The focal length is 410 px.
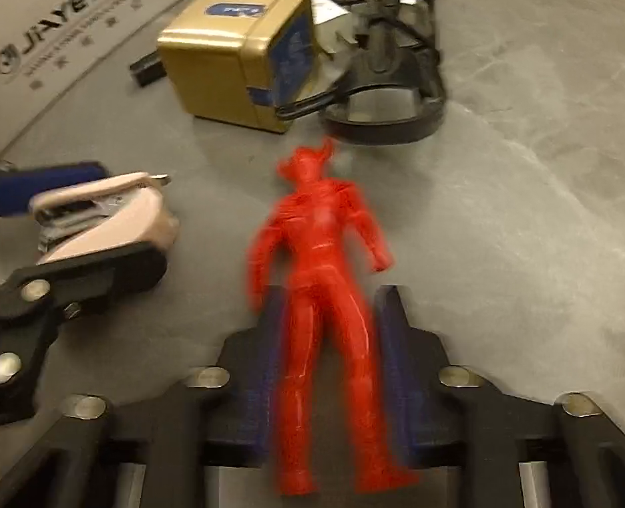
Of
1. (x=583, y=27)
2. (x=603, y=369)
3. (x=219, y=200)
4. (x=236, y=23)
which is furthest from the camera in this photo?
(x=583, y=27)

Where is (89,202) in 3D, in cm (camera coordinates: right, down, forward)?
(-8.7, -1.7, 14.3)

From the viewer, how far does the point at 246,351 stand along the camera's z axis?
0.094 metres

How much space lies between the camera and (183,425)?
69 mm

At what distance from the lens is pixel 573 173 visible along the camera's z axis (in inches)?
5.70

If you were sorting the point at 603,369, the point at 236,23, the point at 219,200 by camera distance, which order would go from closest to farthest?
the point at 603,369 → the point at 236,23 → the point at 219,200

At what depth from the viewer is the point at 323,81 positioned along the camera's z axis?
0.180 meters

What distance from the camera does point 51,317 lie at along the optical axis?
0.323 feet

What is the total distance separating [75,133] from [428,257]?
0.619 ft

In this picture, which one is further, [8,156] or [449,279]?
[8,156]

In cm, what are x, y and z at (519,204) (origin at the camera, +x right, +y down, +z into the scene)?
(7.9, -1.7, 14.2)

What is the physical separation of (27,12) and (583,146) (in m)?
0.290

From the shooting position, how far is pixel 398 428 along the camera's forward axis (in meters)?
0.074

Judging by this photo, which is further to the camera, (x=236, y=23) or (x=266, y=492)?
(x=236, y=23)

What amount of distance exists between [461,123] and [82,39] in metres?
0.221

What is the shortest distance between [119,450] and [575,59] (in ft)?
0.834

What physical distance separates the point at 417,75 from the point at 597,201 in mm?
91

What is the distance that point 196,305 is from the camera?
5.58 inches

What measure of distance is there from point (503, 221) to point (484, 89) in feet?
0.235

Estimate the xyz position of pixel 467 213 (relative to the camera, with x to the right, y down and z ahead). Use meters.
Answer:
(0.057, -0.014, 0.144)

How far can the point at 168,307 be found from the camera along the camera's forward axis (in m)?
0.142

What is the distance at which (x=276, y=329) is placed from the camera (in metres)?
0.101

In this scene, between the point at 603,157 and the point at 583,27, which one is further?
the point at 583,27
